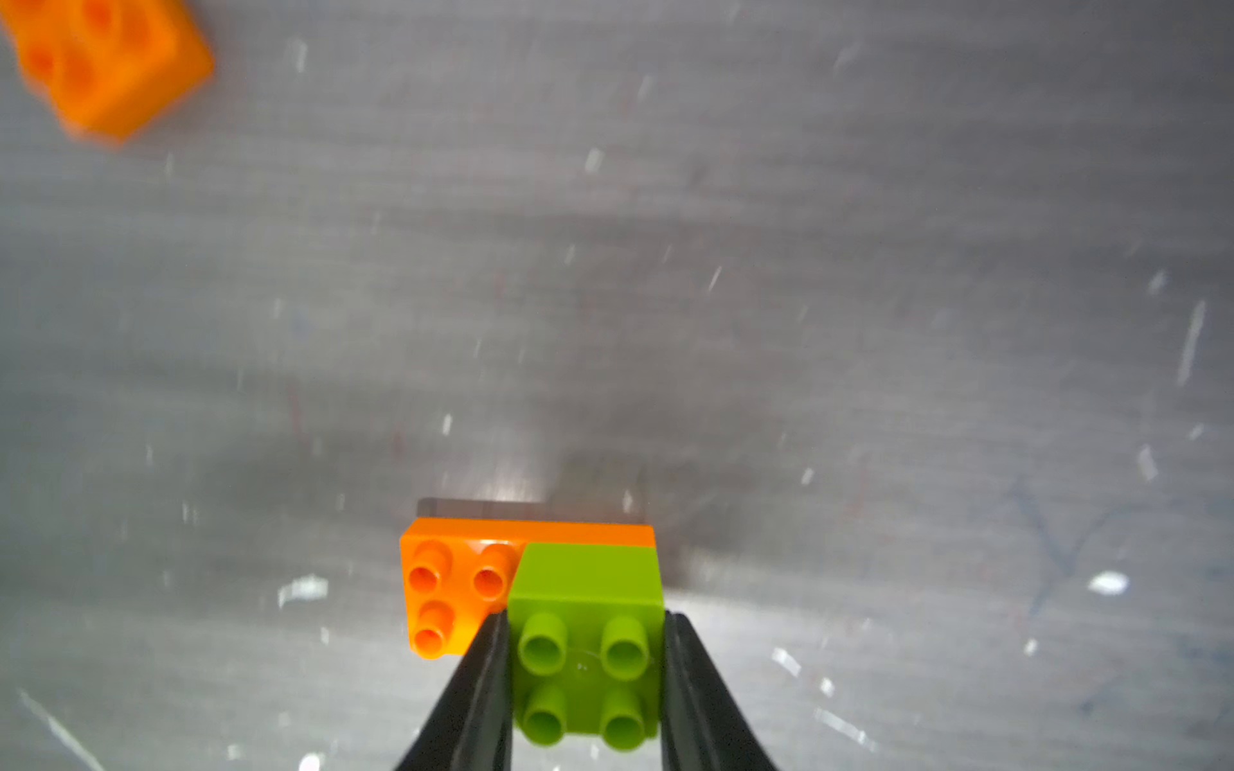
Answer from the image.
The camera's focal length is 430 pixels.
Operator: Exchanging the orange oblong base brick at [109, 57] with the green brick at [585, 592], does the green brick at [585, 592] travel toward the image's right or left side?
Robot: left
Operator: To shrink the gap between the orange oblong base brick at [109, 57] and the green brick at [585, 592], which way in the picture should the orange oblong base brick at [109, 57] be slid, left or right?
Robot: right
Operator: Cropping away the upper part of the picture bit by bit, which of the green brick at [585, 592] or the orange oblong base brick at [109, 57] is the last to remain?
Robot: the green brick
